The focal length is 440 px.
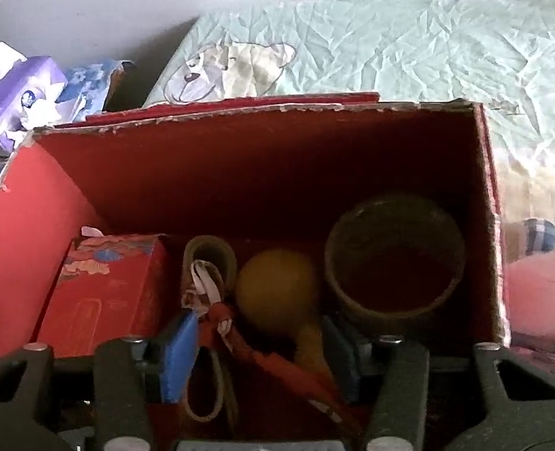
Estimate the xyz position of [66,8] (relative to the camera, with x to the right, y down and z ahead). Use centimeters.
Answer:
(-36.1, -37.1, 64.1)

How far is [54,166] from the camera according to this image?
0.315 m

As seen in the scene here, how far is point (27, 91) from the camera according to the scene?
545 millimetres

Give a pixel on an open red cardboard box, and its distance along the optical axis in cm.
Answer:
(5, 240), 27.0 cm

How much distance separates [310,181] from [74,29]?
0.634m

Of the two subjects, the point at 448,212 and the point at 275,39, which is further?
the point at 275,39

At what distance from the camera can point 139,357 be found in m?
0.094

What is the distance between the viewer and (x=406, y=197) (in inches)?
10.56

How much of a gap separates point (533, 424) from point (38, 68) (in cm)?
68.5

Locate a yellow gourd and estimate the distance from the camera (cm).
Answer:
(274, 288), 26.4 cm

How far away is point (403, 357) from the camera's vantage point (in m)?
0.087

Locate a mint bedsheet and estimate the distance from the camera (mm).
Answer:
[442,60], 431 mm

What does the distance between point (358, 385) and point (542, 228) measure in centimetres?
25.4

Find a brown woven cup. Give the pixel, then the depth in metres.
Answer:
[394, 259], 0.292 metres

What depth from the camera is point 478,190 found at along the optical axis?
0.196 m

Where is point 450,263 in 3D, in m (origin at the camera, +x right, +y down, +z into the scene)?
(0.103, 0.023, 0.253)

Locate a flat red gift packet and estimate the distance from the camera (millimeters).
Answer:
(107, 293), 296 millimeters

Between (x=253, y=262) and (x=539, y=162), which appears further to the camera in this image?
(x=539, y=162)

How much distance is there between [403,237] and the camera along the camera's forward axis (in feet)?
0.930

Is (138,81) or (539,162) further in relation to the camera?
(138,81)

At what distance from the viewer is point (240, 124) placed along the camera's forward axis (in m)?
0.250

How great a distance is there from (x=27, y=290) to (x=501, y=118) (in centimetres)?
42.3
